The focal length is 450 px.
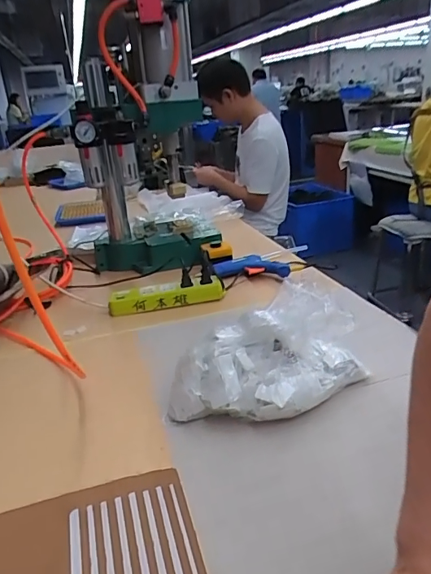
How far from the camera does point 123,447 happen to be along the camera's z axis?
56.8 centimetres

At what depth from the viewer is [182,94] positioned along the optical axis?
106.5cm

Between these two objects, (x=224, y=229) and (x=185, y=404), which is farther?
(x=224, y=229)

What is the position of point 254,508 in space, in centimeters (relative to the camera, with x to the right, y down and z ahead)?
(4.3, 24.6, 50.3)

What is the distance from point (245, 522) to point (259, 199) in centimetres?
156.6

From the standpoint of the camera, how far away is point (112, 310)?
941 mm

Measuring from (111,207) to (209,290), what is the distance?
478 millimetres

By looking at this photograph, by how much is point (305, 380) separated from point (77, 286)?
67.7cm

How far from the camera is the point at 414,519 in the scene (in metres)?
0.365

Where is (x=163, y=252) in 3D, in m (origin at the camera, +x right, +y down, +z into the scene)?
(-0.141, -0.093, 1.215)

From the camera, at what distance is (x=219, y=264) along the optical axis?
1.103m

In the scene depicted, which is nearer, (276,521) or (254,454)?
(276,521)

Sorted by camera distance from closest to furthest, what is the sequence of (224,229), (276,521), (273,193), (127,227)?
(276,521), (127,227), (224,229), (273,193)

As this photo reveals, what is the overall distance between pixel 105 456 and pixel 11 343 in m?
0.408

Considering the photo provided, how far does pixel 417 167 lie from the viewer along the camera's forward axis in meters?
2.316

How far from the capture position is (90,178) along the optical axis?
43.47 inches

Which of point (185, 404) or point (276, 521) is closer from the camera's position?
point (276, 521)

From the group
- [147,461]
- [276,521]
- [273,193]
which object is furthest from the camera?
[273,193]

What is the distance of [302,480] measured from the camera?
528mm

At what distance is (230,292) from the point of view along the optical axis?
1.032 meters

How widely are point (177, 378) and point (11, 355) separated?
15.40 inches

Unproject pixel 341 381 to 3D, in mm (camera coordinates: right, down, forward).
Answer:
(176, 133, 636)

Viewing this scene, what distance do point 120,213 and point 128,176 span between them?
280 millimetres
